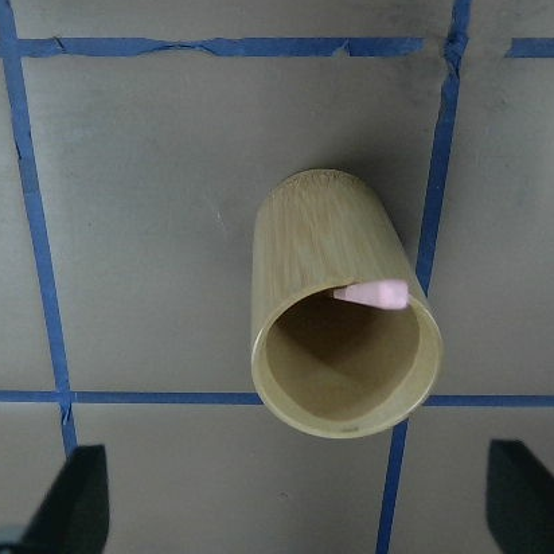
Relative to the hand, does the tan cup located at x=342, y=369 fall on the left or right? right
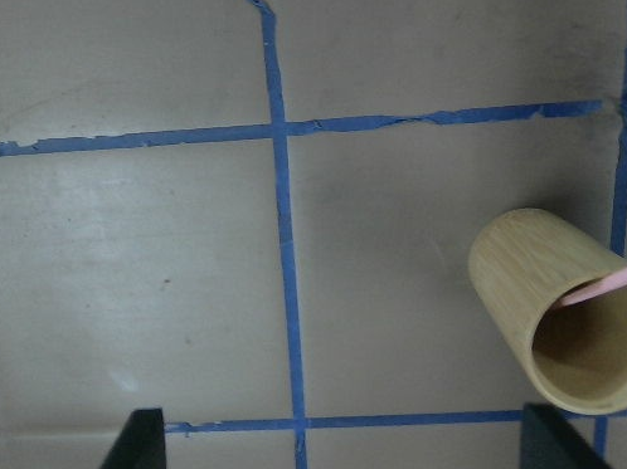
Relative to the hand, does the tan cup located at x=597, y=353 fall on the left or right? right
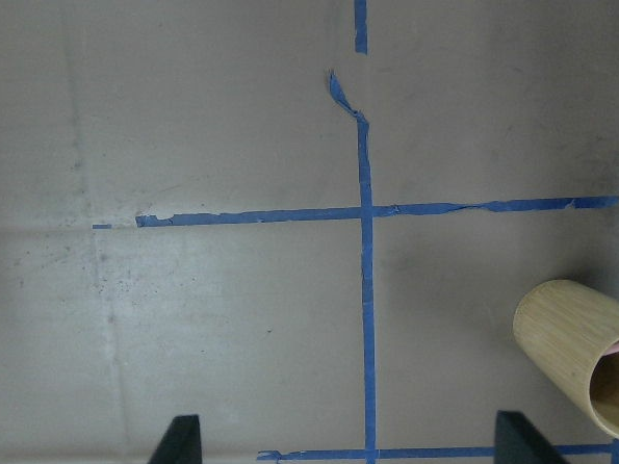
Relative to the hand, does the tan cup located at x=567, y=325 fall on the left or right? right
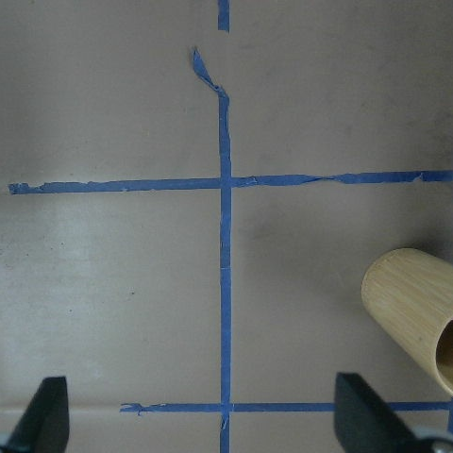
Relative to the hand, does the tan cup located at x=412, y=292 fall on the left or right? right
